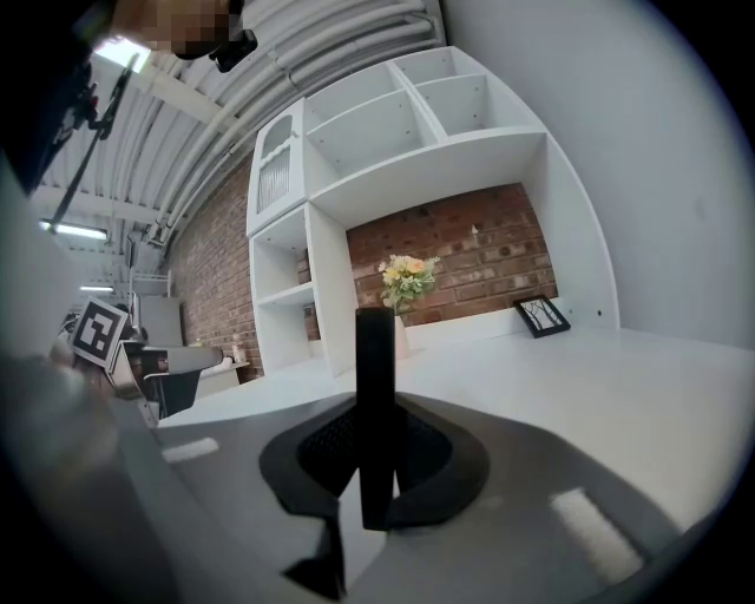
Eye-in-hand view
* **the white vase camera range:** 48.6 centimetres
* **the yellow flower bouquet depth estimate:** 45.1 centimetres
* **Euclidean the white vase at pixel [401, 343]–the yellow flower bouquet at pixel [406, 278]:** 18.0 centimetres
